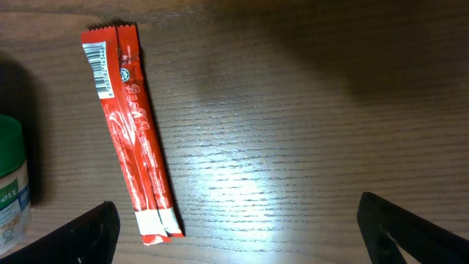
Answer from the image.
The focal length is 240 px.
[request] Which edge of the image, left or right, is the gripper closer to than the jar is?
[reply] Right.
[request] Is the jar lost if only the left half of the frame is kept?
[reply] No.
